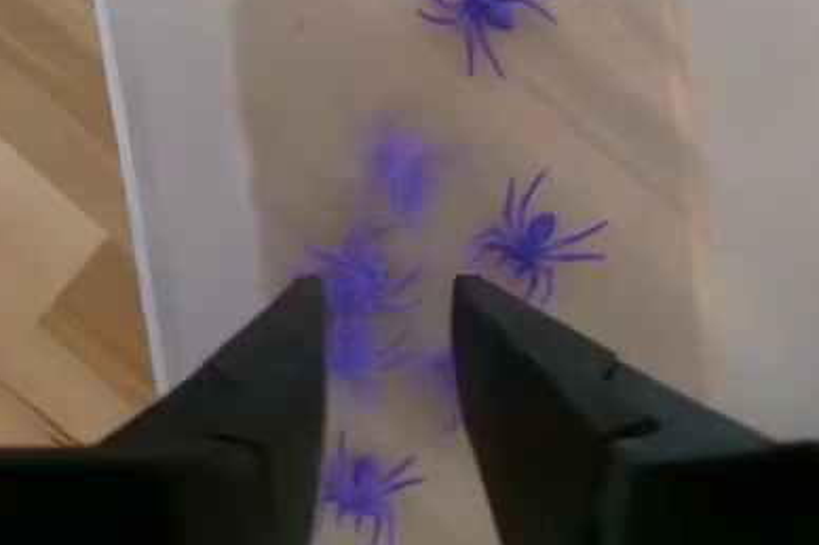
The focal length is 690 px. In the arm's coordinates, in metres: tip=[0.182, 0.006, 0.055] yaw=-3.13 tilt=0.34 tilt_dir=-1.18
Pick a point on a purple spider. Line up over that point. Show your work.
Purple spider: pixel (366, 290)
Spot straight below the gripper: (411, 246)
Error right in the picture ≈ -0.011 m
Error up in the picture ≈ -0.011 m
Picture right, in the arm's axes = (cos(yaw), sin(yaw)) = (cos(-3.13), sin(-3.13)) = (-1.000, -0.012)
Picture up, in the arm's axes = (-sin(yaw), cos(yaw)) = (0.012, -1.000)
Move = error right * picture right + error up * picture up = -0.011 * (-1.000, -0.012) + (-0.011) * (0.012, -1.000) = (0.011, 0.011) m
Goal = tip + move = (0.182, 0.006) + (0.011, 0.011) = (0.193, 0.017) m
Distance to move = sqrt(0.011^2 + 0.011^2) = 0.016 m
Lined up already (within 0.02 m)? 0.016 < 0.02, so yes
